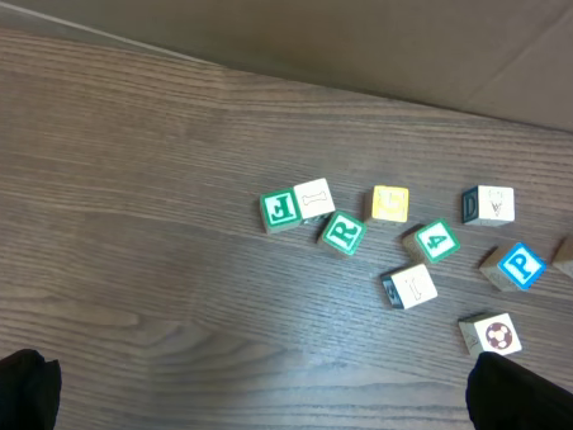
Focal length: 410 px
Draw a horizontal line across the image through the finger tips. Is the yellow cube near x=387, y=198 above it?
yes
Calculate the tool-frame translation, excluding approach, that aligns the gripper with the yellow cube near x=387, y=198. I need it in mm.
120 millimetres to the right, then 61 millimetres down
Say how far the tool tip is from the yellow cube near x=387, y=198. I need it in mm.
294 millimetres
